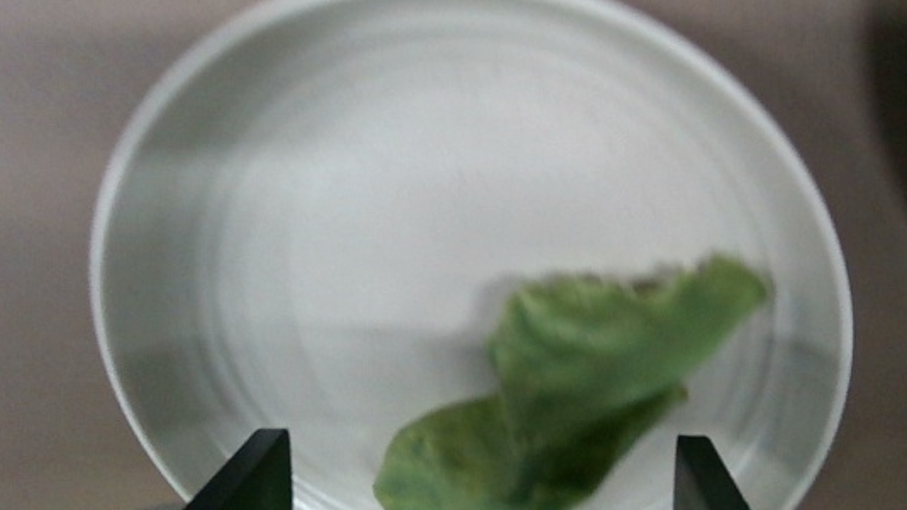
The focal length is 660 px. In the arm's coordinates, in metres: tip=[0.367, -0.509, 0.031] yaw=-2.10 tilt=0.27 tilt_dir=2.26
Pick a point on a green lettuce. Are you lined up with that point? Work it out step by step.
Green lettuce: at (563, 417)
Where the gripper would land: (492, 431)
Offset right in the picture ≈ 0.020 m
Offset up in the picture ≈ 0.008 m
Picture right, in the arm's axes = (cos(yaw), sin(yaw)) = (cos(-2.10), sin(-2.10)) = (-0.505, -0.863)
Picture up, in the arm's axes = (-sin(yaw), cos(yaw)) = (0.863, -0.505)
Move = offset right * picture right + offset up * picture up = 0.020 * (-0.505, -0.863) + 0.008 * (0.863, -0.505) = (-0.003, -0.021) m
New position = tip + move = (0.367, -0.509) + (-0.003, -0.021) = (0.364, -0.530) m
Length of the move = sqrt((-0.003)^2 + (-0.021)^2) = 0.021 m
Lined up (within 0.02 m)? 0.021 >= 0.02, so no
